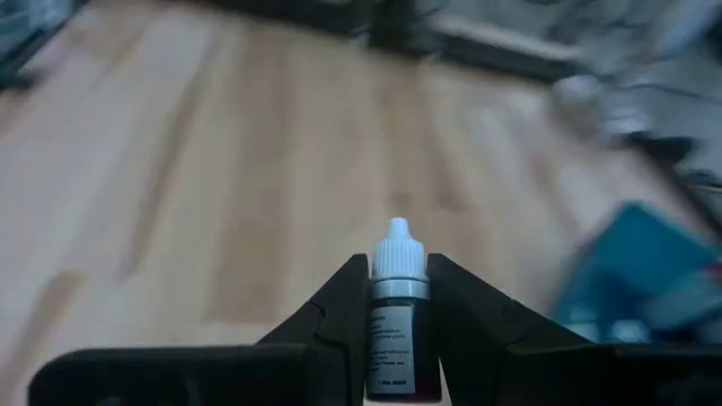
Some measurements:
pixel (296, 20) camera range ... 47.8 cm
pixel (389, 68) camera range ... 47.9 cm
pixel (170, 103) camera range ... 32.8 cm
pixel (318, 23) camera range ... 48.3 cm
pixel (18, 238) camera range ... 21.9 cm
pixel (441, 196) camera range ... 34.4 cm
